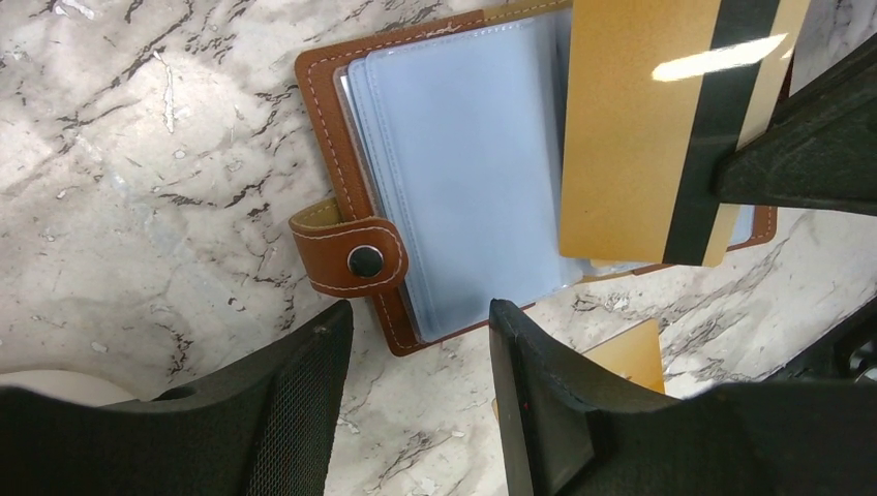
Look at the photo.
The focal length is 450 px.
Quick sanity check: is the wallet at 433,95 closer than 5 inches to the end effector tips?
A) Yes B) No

A) Yes

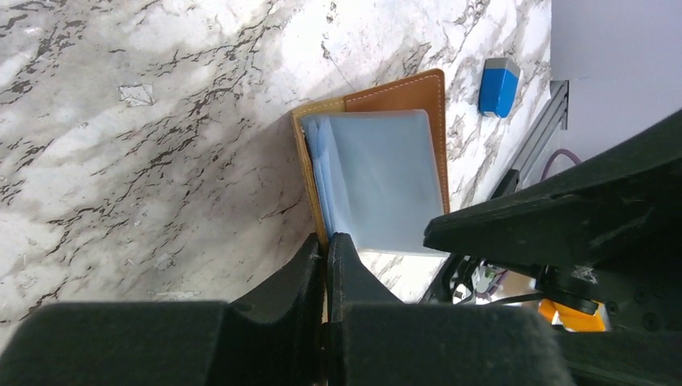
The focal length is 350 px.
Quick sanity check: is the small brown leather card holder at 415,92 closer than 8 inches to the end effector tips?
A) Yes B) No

A) Yes

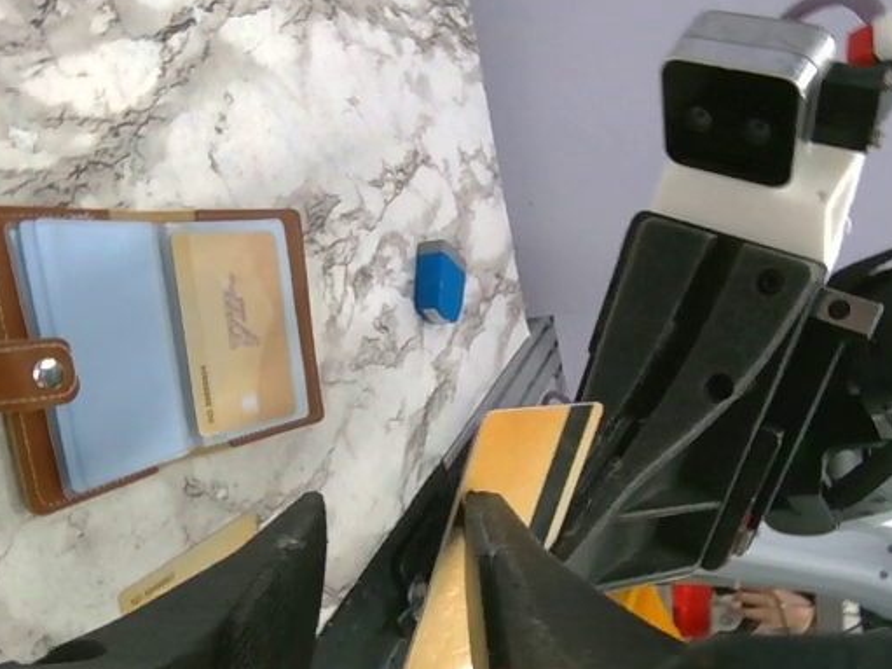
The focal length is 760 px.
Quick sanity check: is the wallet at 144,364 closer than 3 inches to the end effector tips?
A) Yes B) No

B) No

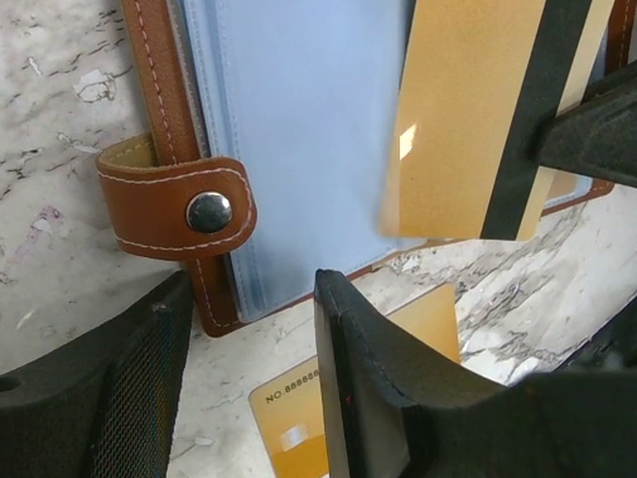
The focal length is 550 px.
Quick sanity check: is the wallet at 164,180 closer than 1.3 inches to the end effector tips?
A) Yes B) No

B) No

